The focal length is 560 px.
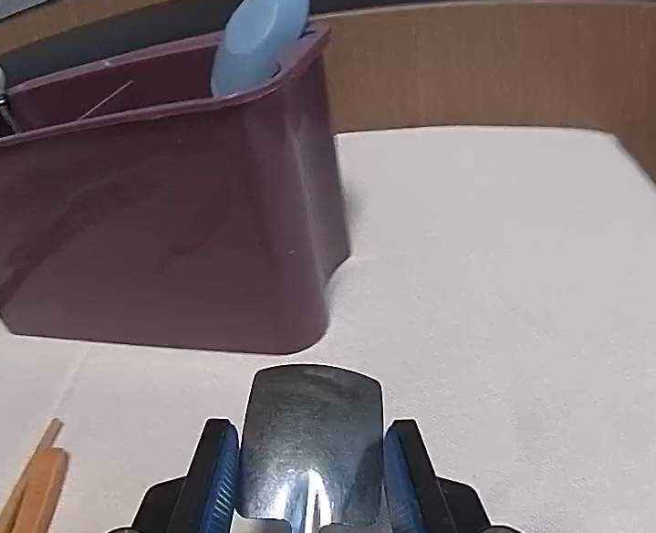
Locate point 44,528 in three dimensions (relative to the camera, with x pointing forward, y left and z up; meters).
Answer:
(0.158, 0.096, -0.088)

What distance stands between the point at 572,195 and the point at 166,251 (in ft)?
0.67

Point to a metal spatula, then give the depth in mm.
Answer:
(312, 449), 126 mm

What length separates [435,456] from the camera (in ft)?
0.55

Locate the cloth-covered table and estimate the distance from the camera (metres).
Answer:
[543,312], 0.210 metres

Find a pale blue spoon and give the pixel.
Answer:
(260, 38)

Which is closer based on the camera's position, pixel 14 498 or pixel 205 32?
pixel 14 498

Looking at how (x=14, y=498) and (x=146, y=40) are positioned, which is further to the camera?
(x=146, y=40)

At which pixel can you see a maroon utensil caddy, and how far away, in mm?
(150, 221), 187 mm

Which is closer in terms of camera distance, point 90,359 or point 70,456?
point 70,456

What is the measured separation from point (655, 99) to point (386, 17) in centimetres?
18.9

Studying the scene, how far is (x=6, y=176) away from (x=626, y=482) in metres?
0.24

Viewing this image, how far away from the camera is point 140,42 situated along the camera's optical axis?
341 mm

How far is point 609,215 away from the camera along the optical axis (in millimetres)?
256

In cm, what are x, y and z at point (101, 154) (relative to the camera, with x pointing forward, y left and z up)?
(17.3, 7.4, 3.7)

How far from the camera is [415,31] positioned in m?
0.32

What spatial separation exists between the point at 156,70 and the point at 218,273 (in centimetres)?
10.3

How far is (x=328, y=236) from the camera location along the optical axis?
229 millimetres

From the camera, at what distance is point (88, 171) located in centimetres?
17.8

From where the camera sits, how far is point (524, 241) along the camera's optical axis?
0.25 m

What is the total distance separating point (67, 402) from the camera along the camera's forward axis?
0.21 m
